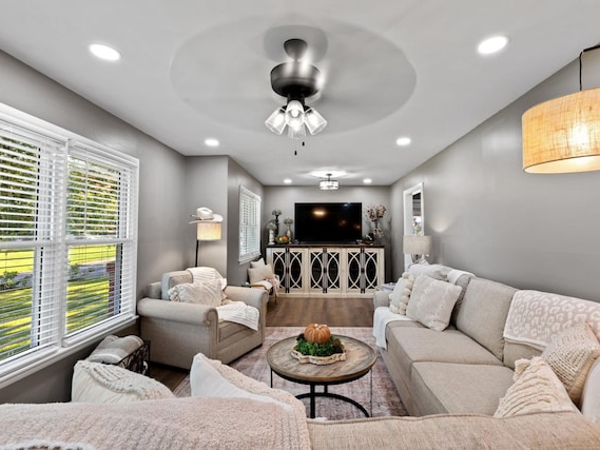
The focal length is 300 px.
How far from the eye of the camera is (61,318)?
2234 millimetres

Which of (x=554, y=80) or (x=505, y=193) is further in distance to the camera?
(x=505, y=193)

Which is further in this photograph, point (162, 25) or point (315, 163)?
point (315, 163)

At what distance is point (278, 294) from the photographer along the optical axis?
6182 mm

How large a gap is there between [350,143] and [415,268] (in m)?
1.73

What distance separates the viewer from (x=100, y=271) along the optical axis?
271 centimetres

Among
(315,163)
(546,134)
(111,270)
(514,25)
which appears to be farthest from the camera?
(315,163)

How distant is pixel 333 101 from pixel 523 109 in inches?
59.2

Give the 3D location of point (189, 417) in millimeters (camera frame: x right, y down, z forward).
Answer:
(-200, 351, 550)

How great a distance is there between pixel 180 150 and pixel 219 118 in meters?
1.44

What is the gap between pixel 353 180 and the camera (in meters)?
6.13

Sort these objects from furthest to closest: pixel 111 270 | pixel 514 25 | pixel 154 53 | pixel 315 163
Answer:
1. pixel 315 163
2. pixel 111 270
3. pixel 154 53
4. pixel 514 25

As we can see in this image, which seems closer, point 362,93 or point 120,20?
point 120,20

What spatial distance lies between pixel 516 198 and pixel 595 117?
1555 millimetres

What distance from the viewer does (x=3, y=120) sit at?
186 cm

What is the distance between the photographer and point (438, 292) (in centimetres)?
259

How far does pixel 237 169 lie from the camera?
4635mm

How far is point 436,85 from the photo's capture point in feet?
7.01

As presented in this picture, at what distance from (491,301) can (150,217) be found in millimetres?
3354

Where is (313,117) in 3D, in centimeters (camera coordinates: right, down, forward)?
(9, -71, 195)

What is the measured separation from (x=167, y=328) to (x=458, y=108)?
3370 millimetres

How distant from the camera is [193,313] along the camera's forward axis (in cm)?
273

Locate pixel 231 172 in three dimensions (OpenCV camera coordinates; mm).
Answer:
(-969, -756, 4292)
